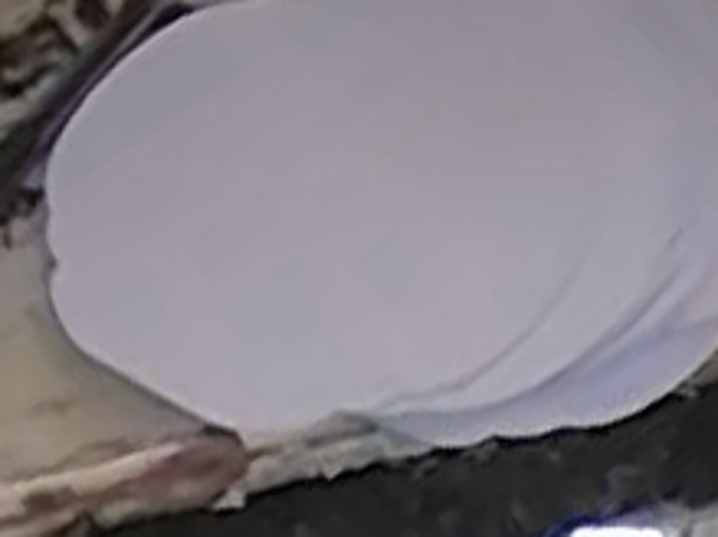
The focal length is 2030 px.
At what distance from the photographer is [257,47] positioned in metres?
0.53

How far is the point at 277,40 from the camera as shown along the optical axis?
53.6 cm

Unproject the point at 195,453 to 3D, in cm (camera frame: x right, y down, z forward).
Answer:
(-3.9, 4.4, 49.2)

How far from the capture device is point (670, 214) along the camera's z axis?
50.3 cm

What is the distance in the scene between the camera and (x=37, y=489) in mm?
491

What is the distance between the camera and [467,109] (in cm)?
52.2

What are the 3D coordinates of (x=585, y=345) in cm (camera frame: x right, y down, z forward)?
(5.3, 1.8, 47.9)

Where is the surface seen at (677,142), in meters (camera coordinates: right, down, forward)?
(0.082, -0.032, 0.518)

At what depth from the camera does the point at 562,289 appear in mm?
485

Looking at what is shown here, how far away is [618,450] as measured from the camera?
1.627ft

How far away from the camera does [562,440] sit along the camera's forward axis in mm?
497

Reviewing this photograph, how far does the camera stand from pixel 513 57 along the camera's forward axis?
0.54m
